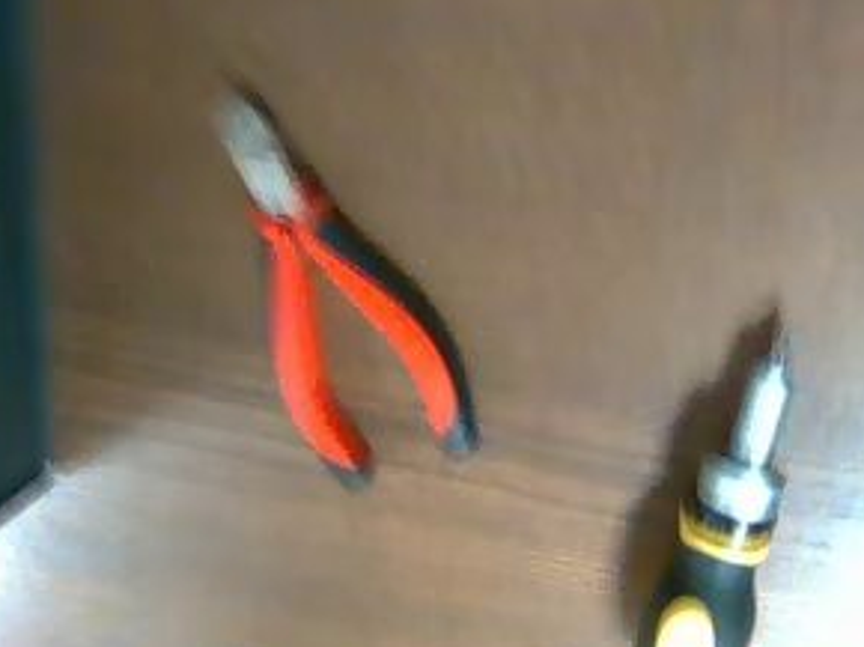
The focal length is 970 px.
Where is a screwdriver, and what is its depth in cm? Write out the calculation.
Pixel: (698, 621)
Endpoints: (681, 523), (766, 552)
Apparent size = sqrt((766 - 681)^2 + (552 - 523)^2) = 90 px
True size ≈ 2.3 cm
Depth = focal length * true size / apparent size = 970 * 2.3 / 90 = 24.8 cm
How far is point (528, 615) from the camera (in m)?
0.300
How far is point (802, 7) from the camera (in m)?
0.224
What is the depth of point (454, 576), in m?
0.300
